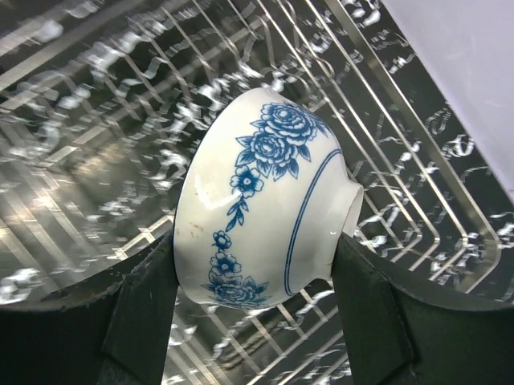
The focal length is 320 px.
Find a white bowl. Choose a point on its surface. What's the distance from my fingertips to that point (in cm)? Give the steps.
Where the fingertips would meet: at (256, 236), depth ≈ 14.9 cm
White bowl: at (257, 192), depth ≈ 11.7 cm
Ahead = object depth - fingertip depth = 11.7 - 14.9 = -3.2 cm
Right of the fingertips ≈ 0.1 cm
Down from the fingertips ≈ -2.0 cm
Total distance = sqrt(ahead^2 + right^2 + down^2) = sqrt((-3.2)^2 + 0.1^2 + (-2.0)^2) = 3.8 cm
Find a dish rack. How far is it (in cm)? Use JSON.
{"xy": [418, 168], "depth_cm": 39.1}
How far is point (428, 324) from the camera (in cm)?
6.2
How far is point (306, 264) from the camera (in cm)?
13.1
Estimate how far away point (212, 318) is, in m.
0.35
